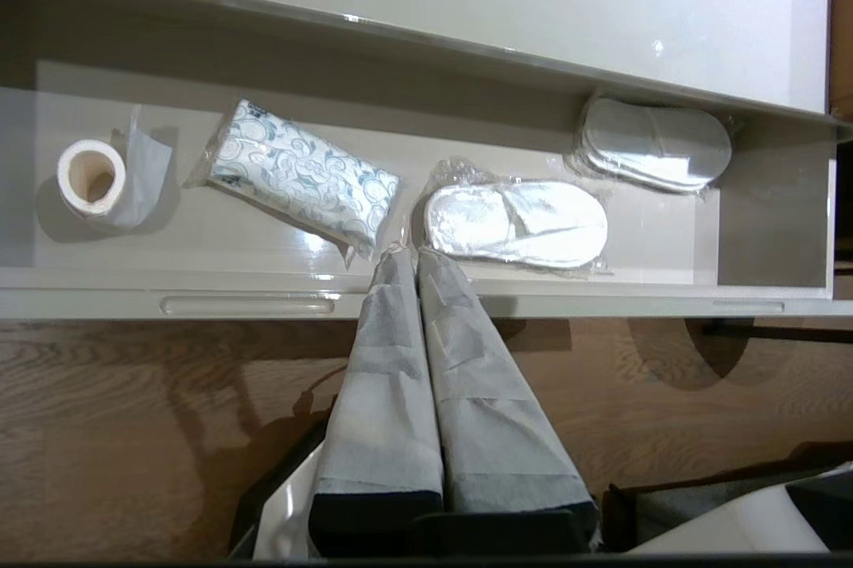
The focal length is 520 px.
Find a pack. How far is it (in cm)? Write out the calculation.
Position in the image: (304, 177)
Edges: (209, 139), (382, 222)
Apparent span = √((382 − 209)² + (222 − 139)²) = 192 px
Real span ≈ 20.3 cm
Depth = focal length × real span ÷ apparent span = 520 × 20.3 ÷ 192 = 55.0 cm
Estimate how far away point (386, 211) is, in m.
0.58
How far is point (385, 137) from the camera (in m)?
0.64
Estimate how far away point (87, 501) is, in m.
0.88
